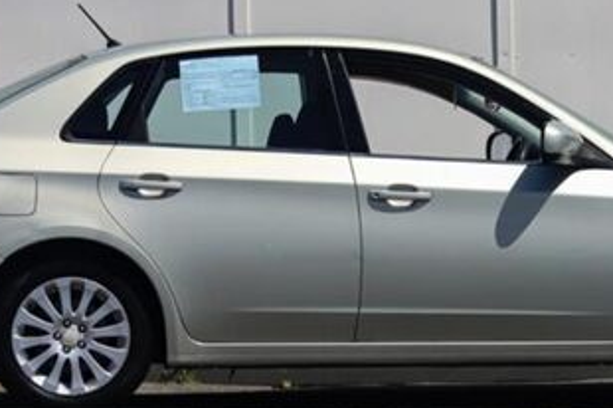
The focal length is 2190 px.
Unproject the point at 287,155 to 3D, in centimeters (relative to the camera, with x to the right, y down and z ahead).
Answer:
(-8, -21, 939)

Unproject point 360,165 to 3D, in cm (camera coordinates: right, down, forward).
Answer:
(23, -17, 937)

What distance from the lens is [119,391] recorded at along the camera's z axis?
9.32 m

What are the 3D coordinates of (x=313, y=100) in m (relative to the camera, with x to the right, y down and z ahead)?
(0.03, -0.45, 9.53)

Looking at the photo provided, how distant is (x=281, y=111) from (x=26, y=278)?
1.31 meters

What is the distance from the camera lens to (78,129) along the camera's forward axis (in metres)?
9.45

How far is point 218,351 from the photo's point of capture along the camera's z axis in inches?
370

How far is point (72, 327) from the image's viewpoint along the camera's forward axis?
932 centimetres

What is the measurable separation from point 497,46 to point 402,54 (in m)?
3.24

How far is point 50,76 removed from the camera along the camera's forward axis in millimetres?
9605

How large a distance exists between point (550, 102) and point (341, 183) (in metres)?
1.00

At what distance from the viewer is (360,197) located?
9.31 m

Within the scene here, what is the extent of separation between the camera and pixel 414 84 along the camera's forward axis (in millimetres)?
9730

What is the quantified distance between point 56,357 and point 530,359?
2028mm

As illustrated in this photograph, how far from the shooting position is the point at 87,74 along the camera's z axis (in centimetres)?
954

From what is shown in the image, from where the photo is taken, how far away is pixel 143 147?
940 cm

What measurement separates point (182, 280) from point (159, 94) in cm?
84

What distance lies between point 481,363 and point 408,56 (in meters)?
1.38
